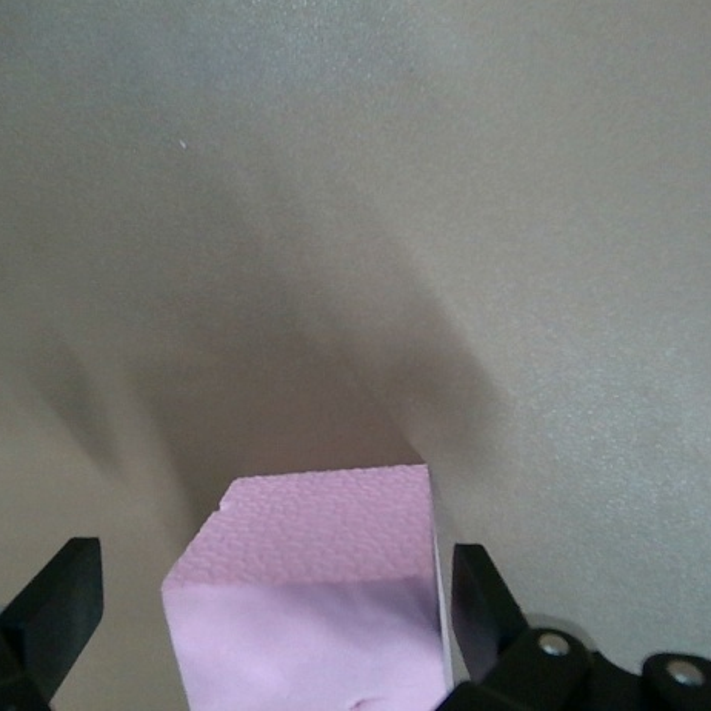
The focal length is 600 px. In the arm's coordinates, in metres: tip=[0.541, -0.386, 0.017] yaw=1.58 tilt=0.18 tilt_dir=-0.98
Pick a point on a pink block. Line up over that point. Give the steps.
Pink block: at (302, 594)
Where the gripper would land: (278, 573)
Offset right in the picture ≈ 0.013 m
Offset up in the picture ≈ 0.018 m (as if seen from straight overhead; perspective puts the point's pixel below the landing spot)
Picture right, in the arm's axes = (cos(yaw), sin(yaw)) = (cos(1.58), sin(1.58)) = (-0.009, 1.000)
Picture up, in the arm's axes = (-sin(yaw), cos(yaw)) = (-1.000, -0.009)
Move = offset right * picture right + offset up * picture up = 0.013 * (-0.009, 1.000) + 0.018 * (-1.000, -0.009) = (-0.018, 0.013) m
Goal = tip + move = (0.541, -0.386) + (-0.018, 0.013) = (0.523, -0.373) m
Length of the move = sqrt((-0.018)^2 + 0.013^2) = 0.022 m
Lined up to begin with (within 0.02 m)? 0.022 >= 0.02, so no
